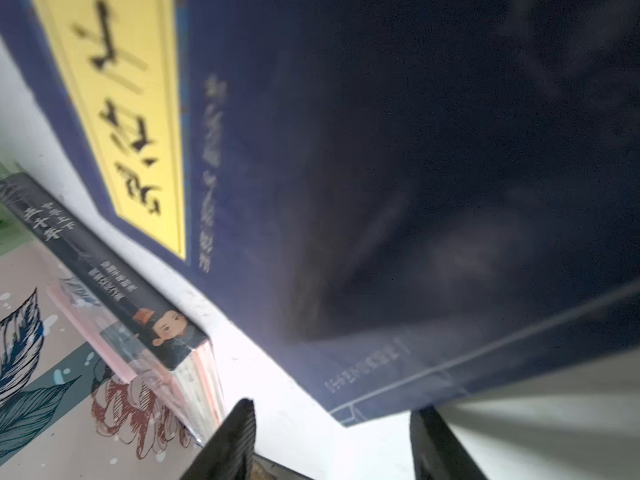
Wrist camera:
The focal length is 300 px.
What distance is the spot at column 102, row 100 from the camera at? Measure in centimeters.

8.3

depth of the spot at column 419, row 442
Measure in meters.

0.083

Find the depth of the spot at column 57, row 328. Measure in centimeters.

63.6

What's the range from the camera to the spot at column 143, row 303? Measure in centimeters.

20.4

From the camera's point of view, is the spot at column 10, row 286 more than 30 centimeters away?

Yes

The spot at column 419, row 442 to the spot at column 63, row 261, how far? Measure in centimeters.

25.4

